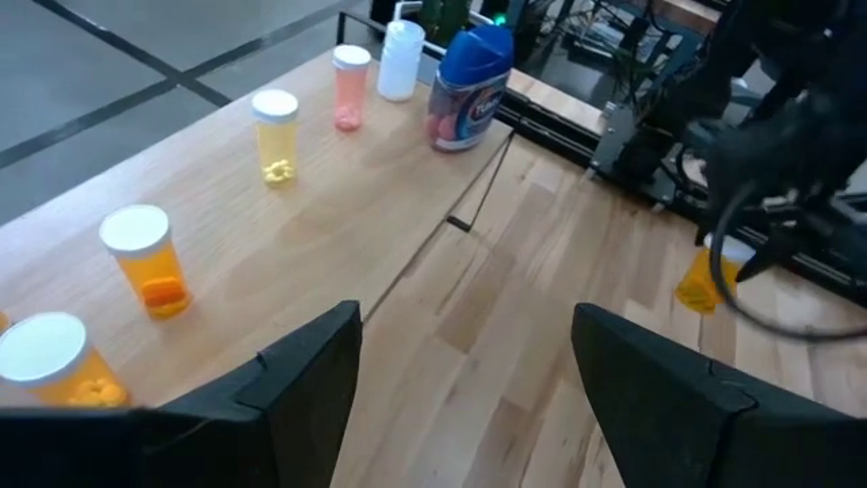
Query: In comparison with the white cap near (44, 343), is the pink bottle near (350, 54) positioned left or right in the photo?
[A] right
[B] left
Result: [A]
Query: Going from the white cap near (44, 343) to the yellowish bottle near (275, 103), what are the camera-frame left/right, up/down and forward/back distances?
[A] 4.2cm right; 12.2cm up; 11.3cm forward
[B] 4.2cm right; 12.2cm down; 11.3cm forward
[C] 4.2cm left; 12.2cm down; 11.3cm forward
[D] 4.2cm left; 12.2cm up; 11.3cm forward
Result: [A]
Query: Which is it for the white cap near (44, 343) to reach the pink bottle near (350, 54): farther from the camera, or closer to it?
[A] farther
[B] closer
Result: [A]
Query: Should the white cap near (44, 343) go down or up in the frame in order to reach the pink bottle near (350, 54)?
[A] up
[B] down
Result: [A]
